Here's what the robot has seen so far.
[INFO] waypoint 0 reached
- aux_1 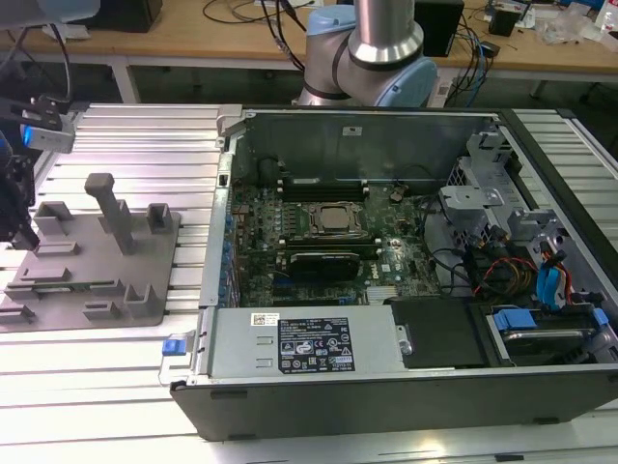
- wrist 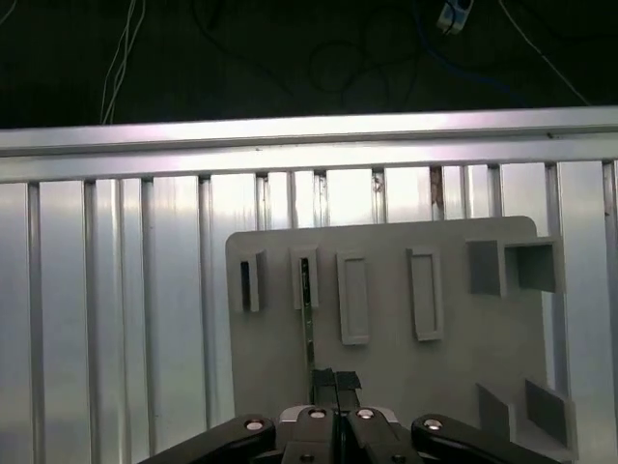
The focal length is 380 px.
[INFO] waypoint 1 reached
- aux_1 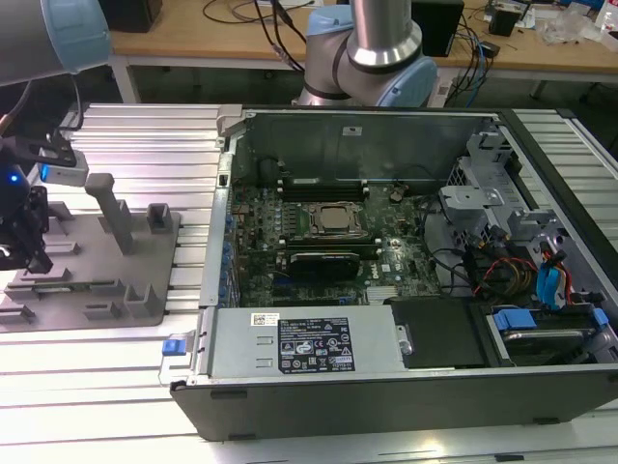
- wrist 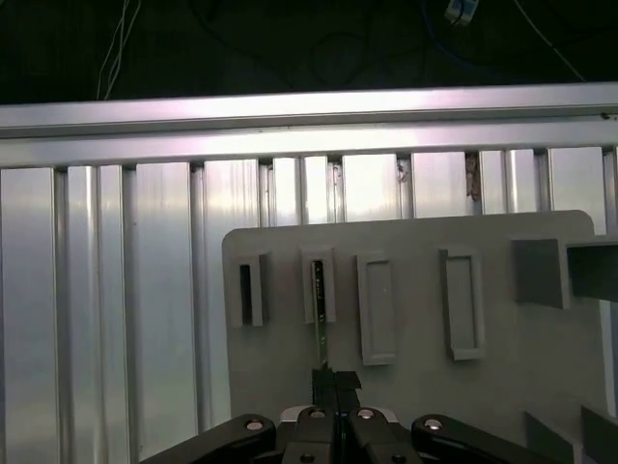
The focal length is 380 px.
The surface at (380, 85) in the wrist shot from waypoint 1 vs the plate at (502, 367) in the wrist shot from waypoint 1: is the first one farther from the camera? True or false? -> True.
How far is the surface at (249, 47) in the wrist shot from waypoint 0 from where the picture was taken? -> ~109.2 centimetres.
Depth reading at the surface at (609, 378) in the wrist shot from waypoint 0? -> ~25.9 centimetres.
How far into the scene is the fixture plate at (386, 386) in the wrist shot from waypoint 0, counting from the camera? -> ~25.1 centimetres.
